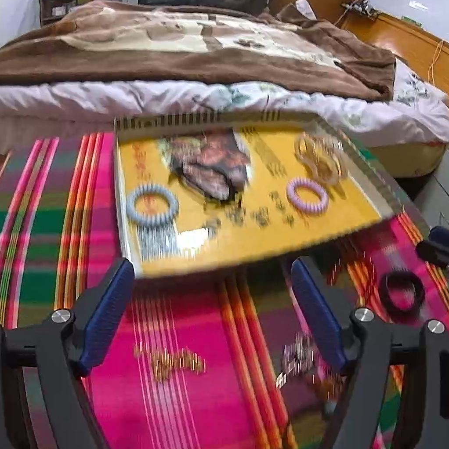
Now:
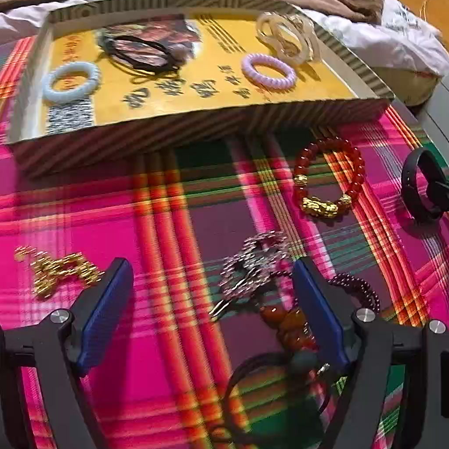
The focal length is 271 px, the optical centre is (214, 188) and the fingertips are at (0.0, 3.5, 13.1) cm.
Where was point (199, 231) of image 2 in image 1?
[266, 335]
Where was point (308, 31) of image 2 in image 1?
[337, 152]
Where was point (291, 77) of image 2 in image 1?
[324, 201]
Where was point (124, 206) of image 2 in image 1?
[214, 317]
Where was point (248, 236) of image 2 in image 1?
[297, 332]
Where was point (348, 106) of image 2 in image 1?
[367, 229]
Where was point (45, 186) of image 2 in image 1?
[150, 300]
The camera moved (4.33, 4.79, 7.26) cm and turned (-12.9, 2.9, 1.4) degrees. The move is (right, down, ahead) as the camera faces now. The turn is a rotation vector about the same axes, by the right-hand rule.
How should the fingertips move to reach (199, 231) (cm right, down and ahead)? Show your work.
In image 1: (266, 335)
Lens distortion: too large to triangulate
Estimated depth: about 14.8 cm
Right of the camera = (x - centre x) * depth / focal length = (199 - 214) * 14.8 / 271 = -0.8 cm
Down from the camera = (y - centre y) * depth / focal length = (231 - 188) * 14.8 / 271 = 2.3 cm
Offset = (right, down, depth) - fingertips = (-0.8, 2.3, 14.8) - (0.0, 3.5, 13.1) = (-0.8, -1.2, 1.7) cm
If I closed now, would that point be between the fingertips? no
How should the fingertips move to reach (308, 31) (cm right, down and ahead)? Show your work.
In image 1: (337, 152)
Lens distortion: too large to triangulate
Estimated depth: about 24.1 cm
Right of the camera: about 10.1 cm
Down from the camera: about -16.8 cm
Offset = (right, down, depth) - fingertips = (10.1, -16.8, 24.1) - (0.0, 3.5, 13.1) = (10.1, -20.3, 11.0) cm
If I closed now, would that point be between the fingertips? no
